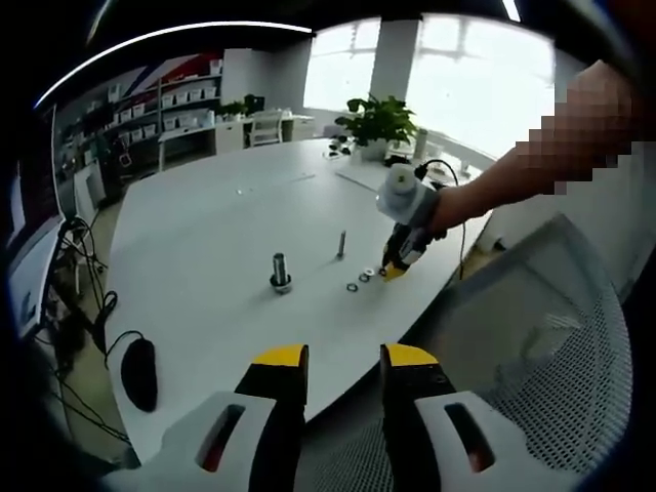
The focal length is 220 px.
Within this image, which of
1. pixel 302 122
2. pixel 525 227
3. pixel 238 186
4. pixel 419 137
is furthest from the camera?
pixel 302 122

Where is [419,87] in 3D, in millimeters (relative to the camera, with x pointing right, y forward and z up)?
(1011, 2028, 2013)

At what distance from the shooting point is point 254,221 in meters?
0.506

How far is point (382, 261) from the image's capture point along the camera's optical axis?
1.325ft

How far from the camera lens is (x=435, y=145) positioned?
146.6 centimetres

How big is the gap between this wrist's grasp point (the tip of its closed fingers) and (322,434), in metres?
0.185

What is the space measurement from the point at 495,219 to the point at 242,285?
240.8cm

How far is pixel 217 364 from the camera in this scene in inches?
9.10

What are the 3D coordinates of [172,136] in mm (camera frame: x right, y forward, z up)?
(-2507, 2211, 1677)

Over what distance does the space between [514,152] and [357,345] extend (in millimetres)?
357

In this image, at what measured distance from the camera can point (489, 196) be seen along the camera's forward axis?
0.773ft

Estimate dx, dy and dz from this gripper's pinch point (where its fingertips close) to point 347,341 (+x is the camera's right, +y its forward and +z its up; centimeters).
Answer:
(1.5, 16.8, -8.5)

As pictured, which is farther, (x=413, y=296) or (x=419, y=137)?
(x=419, y=137)

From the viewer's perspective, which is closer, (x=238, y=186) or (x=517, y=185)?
(x=517, y=185)

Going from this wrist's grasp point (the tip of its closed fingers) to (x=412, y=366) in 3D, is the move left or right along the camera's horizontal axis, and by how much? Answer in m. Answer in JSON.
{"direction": "right", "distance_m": 0.034}

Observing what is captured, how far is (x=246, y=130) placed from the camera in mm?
3061

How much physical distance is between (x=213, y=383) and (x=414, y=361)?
26.6 centimetres

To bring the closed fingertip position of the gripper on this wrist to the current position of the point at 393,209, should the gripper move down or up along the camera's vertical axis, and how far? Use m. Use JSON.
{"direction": "up", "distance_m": 0.103}

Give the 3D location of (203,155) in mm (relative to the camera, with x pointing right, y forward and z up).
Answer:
(-2777, 3505, 1901)

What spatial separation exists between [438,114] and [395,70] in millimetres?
870

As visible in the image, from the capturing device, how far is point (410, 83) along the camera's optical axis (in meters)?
2.079

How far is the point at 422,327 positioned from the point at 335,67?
4299mm

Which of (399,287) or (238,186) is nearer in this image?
(399,287)

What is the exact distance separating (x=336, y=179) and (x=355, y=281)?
49.8 centimetres

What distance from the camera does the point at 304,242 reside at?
463 mm

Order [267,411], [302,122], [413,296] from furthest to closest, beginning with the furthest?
[302,122] > [413,296] > [267,411]

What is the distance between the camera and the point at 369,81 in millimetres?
2492
